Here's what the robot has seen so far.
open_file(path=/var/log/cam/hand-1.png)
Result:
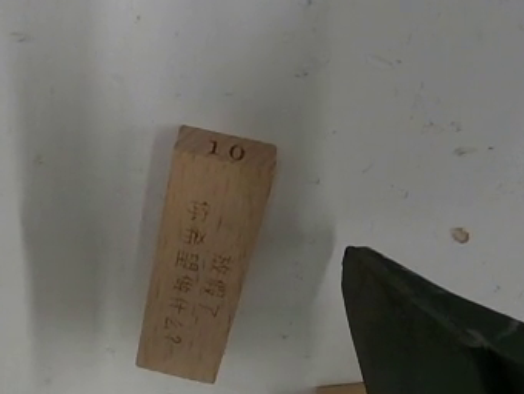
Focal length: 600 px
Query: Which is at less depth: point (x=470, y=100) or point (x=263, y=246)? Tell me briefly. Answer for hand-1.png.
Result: Point (x=470, y=100) is nearer the lens.
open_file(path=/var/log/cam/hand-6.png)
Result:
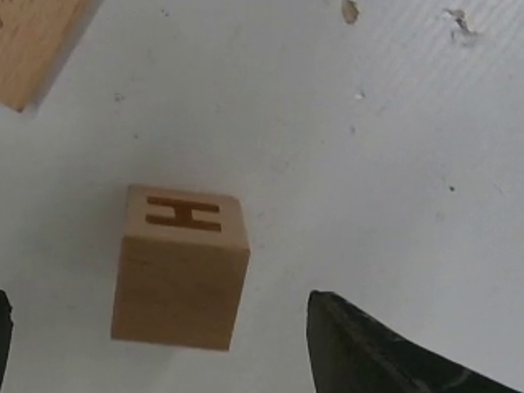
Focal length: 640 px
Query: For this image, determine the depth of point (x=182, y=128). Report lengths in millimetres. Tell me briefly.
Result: Somewhere near 163 millimeters.
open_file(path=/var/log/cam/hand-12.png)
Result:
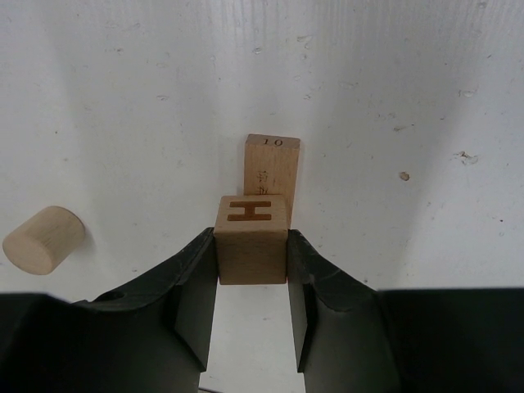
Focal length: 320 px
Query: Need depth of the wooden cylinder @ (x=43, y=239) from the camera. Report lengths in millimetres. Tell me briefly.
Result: I'd say 172 millimeters.
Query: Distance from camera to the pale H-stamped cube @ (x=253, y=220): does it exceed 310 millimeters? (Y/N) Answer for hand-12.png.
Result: N
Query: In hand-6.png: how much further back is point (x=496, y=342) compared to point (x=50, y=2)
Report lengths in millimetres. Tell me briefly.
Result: Estimated 71 millimeters.
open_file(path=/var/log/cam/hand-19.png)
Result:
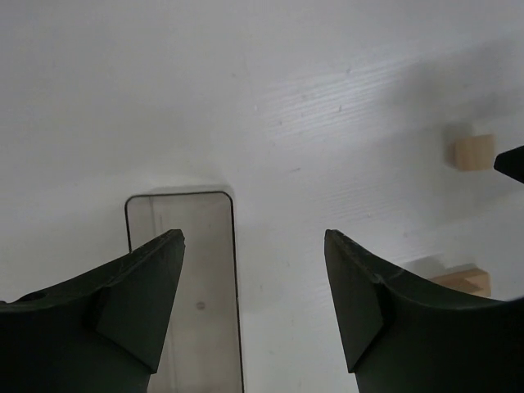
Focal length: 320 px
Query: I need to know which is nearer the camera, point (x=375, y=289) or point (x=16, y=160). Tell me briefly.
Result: Pretty sure it's point (x=375, y=289).
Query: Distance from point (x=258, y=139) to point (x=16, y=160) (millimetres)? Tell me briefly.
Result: 213 millimeters
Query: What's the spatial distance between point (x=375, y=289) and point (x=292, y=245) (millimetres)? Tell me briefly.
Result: About 222 millimeters apart.
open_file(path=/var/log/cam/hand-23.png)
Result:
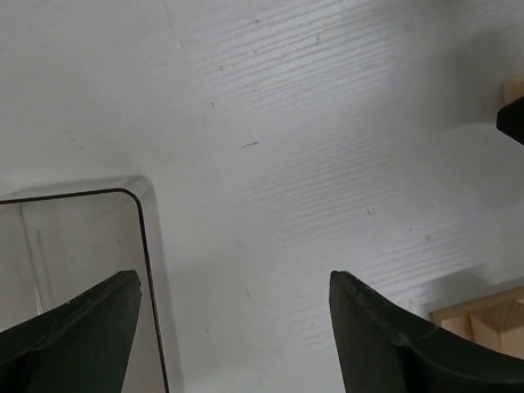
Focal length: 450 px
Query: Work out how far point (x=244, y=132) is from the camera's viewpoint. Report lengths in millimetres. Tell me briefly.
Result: Somewhere near 253 millimeters.
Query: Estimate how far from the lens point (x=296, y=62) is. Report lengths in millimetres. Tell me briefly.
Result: The camera is 251 millimeters from point (x=296, y=62).
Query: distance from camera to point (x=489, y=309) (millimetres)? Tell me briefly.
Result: Close to 273 millimeters.
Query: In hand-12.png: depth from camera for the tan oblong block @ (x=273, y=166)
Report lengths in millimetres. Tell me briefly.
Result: It's roughly 145 millimeters from the lens.
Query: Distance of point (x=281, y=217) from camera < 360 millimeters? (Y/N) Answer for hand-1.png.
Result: Y
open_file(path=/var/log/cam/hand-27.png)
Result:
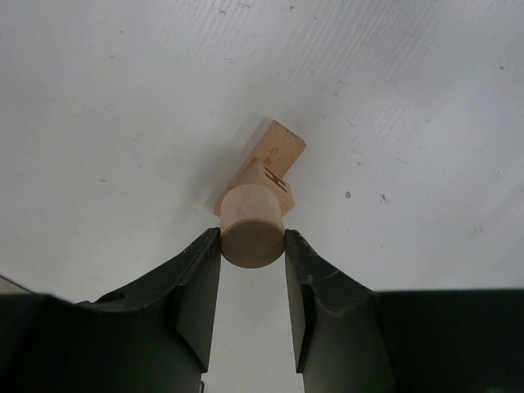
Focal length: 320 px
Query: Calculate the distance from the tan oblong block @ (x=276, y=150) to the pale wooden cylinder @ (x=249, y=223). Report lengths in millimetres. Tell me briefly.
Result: Somewhere around 82 millimeters.
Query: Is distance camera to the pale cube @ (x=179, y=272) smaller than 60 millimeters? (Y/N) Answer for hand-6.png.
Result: N
